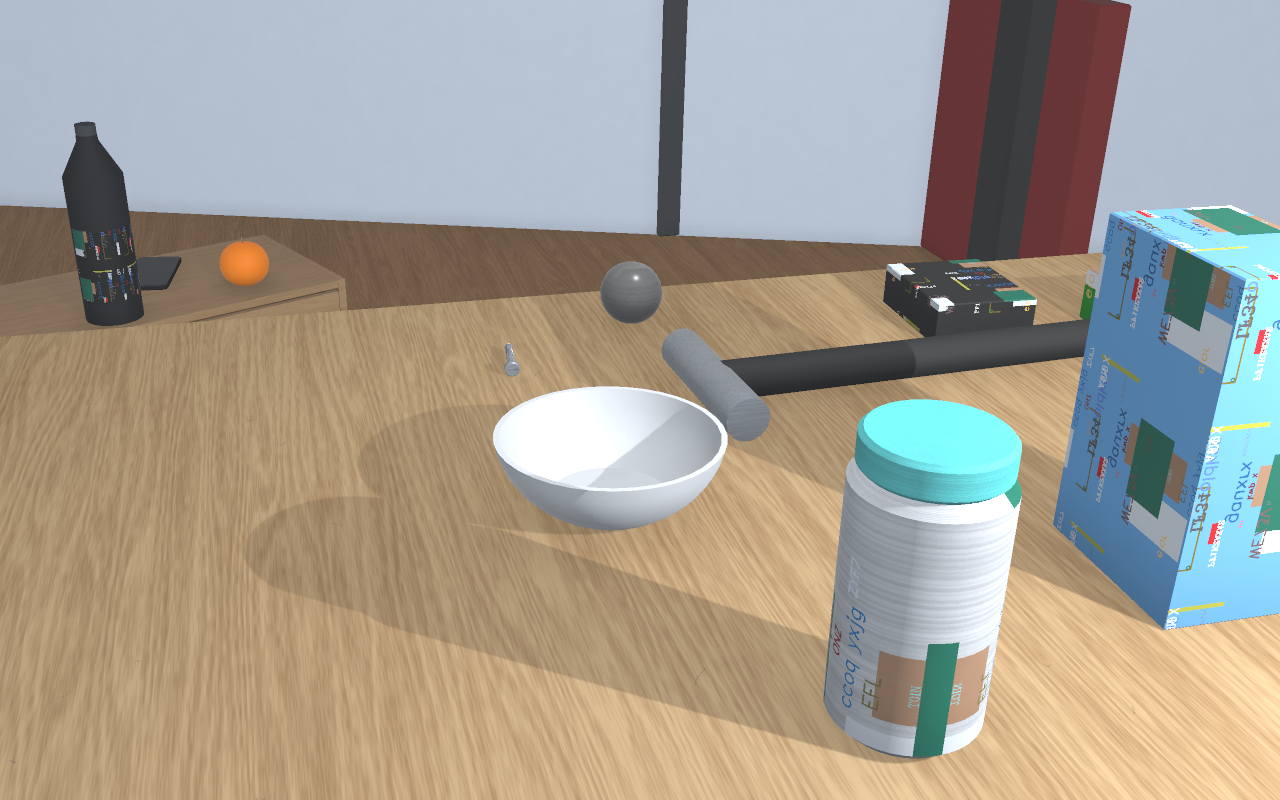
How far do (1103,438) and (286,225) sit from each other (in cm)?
384.4

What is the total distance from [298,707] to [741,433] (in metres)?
0.308

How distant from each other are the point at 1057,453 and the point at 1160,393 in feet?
0.561

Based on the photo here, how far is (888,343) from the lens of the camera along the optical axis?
0.798 m

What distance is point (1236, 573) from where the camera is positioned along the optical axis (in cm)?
56.2

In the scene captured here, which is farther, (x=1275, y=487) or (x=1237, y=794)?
(x=1275, y=487)

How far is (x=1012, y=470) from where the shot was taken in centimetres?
44.2

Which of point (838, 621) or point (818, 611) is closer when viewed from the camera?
point (838, 621)

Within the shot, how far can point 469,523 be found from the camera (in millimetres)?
637

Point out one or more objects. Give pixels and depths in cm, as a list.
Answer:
- hammer (853,366): 78.3 cm
- jar (921,576): 44.6 cm

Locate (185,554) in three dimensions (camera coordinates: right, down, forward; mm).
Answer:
(-215, 73, 605)

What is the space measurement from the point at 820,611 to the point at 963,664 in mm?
116

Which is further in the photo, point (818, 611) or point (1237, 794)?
point (818, 611)

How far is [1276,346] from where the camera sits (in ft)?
1.688

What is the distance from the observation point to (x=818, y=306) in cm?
92.7

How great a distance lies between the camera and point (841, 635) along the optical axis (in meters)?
0.480

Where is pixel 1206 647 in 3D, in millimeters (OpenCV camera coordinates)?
(246, 107, 556)

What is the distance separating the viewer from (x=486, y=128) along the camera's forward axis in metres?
4.044
